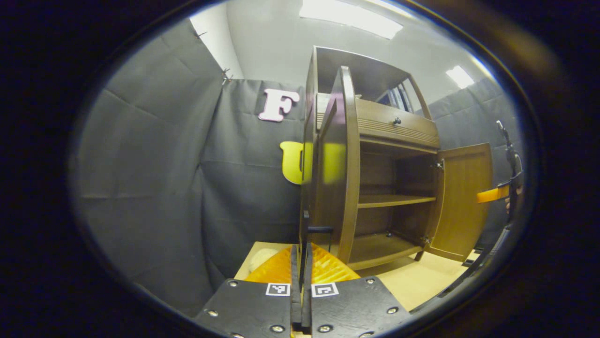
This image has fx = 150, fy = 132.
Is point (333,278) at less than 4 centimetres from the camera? nope
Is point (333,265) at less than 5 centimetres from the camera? nope
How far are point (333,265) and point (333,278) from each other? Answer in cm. About 1.8 centimetres, straight-line.
